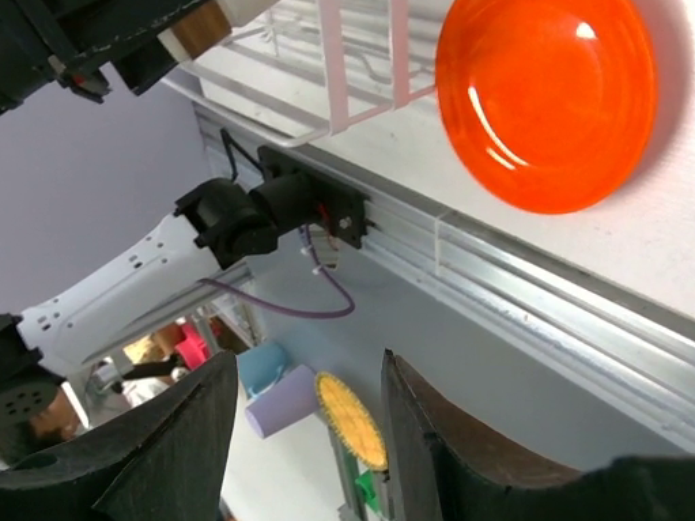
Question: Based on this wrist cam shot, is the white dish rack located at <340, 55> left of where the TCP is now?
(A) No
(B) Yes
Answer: A

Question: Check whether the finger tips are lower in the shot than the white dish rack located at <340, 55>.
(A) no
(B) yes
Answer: B

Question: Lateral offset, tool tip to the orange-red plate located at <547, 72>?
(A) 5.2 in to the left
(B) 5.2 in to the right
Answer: B

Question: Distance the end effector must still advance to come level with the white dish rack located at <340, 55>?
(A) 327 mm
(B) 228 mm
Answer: B

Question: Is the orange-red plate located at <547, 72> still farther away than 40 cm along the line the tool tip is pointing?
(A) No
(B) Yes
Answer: A

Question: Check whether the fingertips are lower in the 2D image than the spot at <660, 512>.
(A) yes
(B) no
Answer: B

